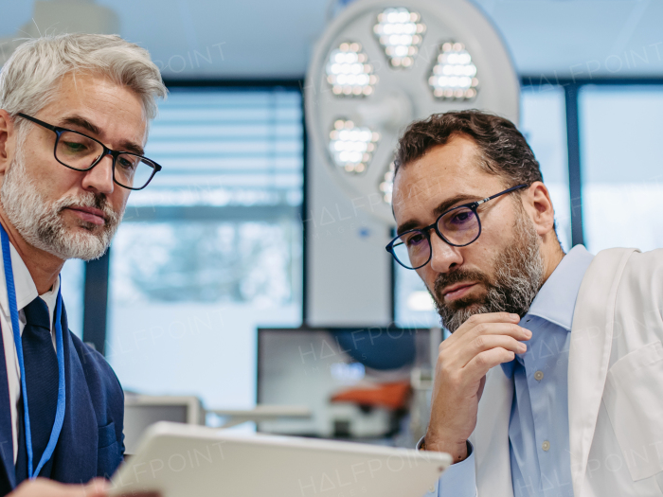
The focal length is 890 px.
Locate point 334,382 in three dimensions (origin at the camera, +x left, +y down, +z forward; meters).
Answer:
(-0.01, 0.55, 3.61)

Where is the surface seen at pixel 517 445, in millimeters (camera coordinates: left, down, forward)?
(-320, 340, 1537)

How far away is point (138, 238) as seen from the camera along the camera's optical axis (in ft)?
16.0

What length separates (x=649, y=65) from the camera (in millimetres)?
5046

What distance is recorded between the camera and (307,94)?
7.41 feet

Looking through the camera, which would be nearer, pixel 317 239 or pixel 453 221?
pixel 453 221

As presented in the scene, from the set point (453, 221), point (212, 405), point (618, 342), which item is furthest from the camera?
point (212, 405)

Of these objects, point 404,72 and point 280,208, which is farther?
point 280,208

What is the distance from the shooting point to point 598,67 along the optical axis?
5037 millimetres

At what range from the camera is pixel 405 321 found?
184 inches

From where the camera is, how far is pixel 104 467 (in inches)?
57.7

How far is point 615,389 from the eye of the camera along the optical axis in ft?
4.51

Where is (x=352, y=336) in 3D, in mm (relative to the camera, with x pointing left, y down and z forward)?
(-86, 362, 3648)

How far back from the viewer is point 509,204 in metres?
1.68

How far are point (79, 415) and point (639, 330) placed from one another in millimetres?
879

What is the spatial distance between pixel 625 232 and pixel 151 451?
4679 millimetres

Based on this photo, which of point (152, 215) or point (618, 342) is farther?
point (152, 215)

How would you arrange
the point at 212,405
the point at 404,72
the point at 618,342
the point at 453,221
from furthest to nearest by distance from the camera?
the point at 212,405
the point at 404,72
the point at 453,221
the point at 618,342

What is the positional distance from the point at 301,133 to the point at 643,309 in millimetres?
3720

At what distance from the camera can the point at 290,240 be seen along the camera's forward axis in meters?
4.89

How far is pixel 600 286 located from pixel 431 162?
40cm

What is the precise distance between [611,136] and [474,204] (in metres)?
3.80

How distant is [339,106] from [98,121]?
846mm
